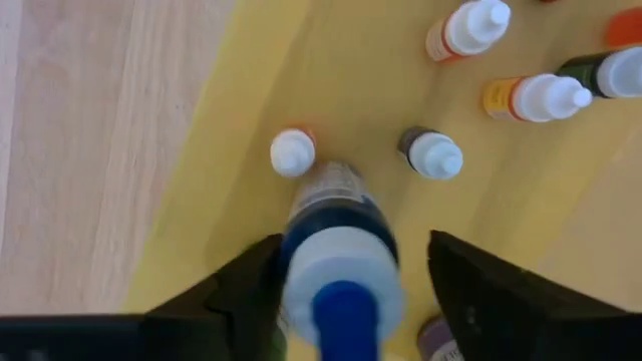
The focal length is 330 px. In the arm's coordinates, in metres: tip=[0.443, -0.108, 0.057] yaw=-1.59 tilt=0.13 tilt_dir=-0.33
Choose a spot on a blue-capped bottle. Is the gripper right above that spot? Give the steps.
Blue-capped bottle: pixel (342, 242)
Where the gripper would land: (353, 240)
Error right in the image ~ -0.006 m
Error up in the image ~ 0.013 m
Image right, in the arm's axes = (cos(yaw), sin(yaw)) = (cos(-1.59), sin(-1.59)) = (-0.019, -1.000)
Image up, in the arm's axes = (-sin(yaw), cos(yaw)) = (1.000, -0.019)
Move = error right * image right + error up * image up = -0.006 * (-0.019, -1.000) + 0.013 * (1.000, -0.019) = (0.013, 0.006) m
Target = tip + move = (0.443, -0.108) + (0.013, 0.006) = (0.456, -0.102) m
Distance to move = sqrt(0.013**2 + 0.006**2) = 0.014 m
Lined up (within 0.02 m)? 0.014 < 0.02, so yes
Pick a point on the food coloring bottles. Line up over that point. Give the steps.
Food coloring bottles: pixel (522, 95)
Where the gripper would land: (353, 240)
Error right in the image ~ 0.070 m
Error up in the image ~ 0.048 m
Image right, in the arm's axes = (cos(yaw), sin(yaw)) = (cos(-1.59), sin(-1.59)) = (-0.019, -1.000)
Image up, in the arm's axes = (-sin(yaw), cos(yaw)) = (1.000, -0.019)
Move = error right * image right + error up * image up = 0.070 * (-0.019, -1.000) + 0.048 * (1.000, -0.019) = (0.047, -0.071) m
Target = tip + move = (0.443, -0.108) + (0.047, -0.071) = (0.490, -0.179) m
Distance to move = sqrt(0.047**2 + (-0.071)**2) = 0.085 m
Lined up before the move (within 0.02 m)? 0.085 >= 0.02, so no
